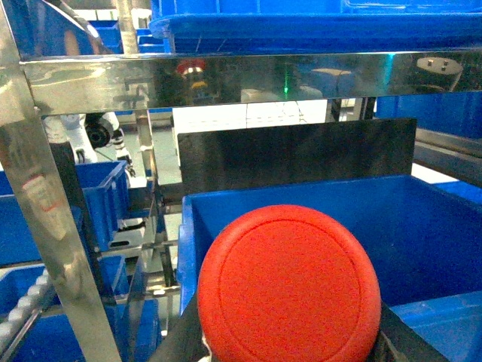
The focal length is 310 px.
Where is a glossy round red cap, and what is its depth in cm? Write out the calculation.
Location: (288, 292)
Edge pixels: (199, 283), (377, 283)
Size in the image = 377 − 199 = 178 px
True size ≈ 3.9 cm
Distance from the camera = focal length × true size / size in the image = 310 × 3.9 / 178 = 6.8 cm
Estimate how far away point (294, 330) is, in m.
0.06
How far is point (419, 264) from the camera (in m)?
0.59
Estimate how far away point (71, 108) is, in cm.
21.2
